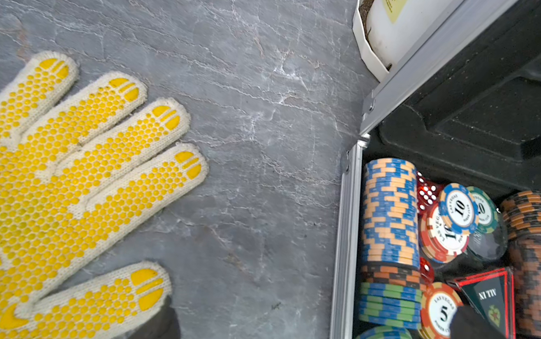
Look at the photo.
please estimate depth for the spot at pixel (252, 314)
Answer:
0.186 metres
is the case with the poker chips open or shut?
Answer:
the case is open, with the chips showing inside.
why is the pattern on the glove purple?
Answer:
the pattern on the glove is actually yellow, not purple.
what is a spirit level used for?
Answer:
it's used to check whether a surface is perfectly horizontal or vertical.
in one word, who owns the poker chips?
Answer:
unknown
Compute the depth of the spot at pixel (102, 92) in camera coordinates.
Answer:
0.207 metres
